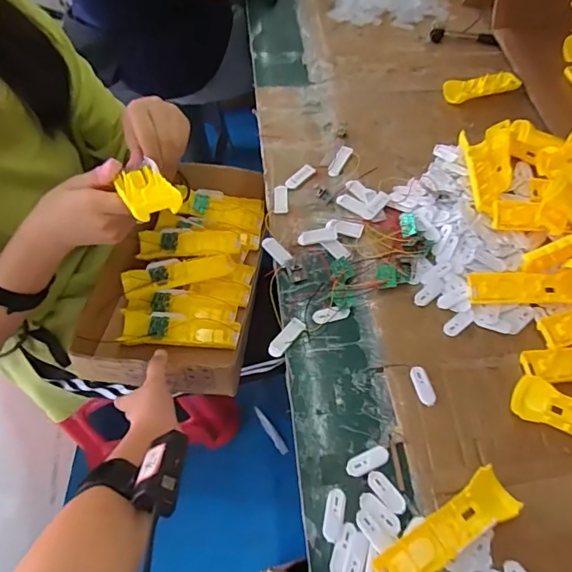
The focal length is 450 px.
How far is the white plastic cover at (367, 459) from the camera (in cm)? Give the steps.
Edges: (346, 472), (388, 451)
Real size ≈ 5.3 cm
Apparent size = √((388 - 346)² + (472 - 451)²) = 47 px
Distance from the camera = focal length × real size / apparent size = 450 × 5.3 / 47 = 50.7 cm
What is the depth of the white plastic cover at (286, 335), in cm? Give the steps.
Edges: (301, 320), (270, 356)
Real size ≈ 6.1 cm
Apparent size = √((301 - 270)² + (356 - 320)²) = 48 px
Distance from the camera = focal length × real size / apparent size = 450 × 6.1 / 48 = 57.2 cm
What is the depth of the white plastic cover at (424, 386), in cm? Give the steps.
Edges: (414, 366), (431, 406)
Real size ≈ 5.4 cm
Apparent size = √((431 - 414)² + (406 - 366)²) = 43 px
Distance from the camera = focal length × real size / apparent size = 450 × 5.4 / 43 = 56.5 cm
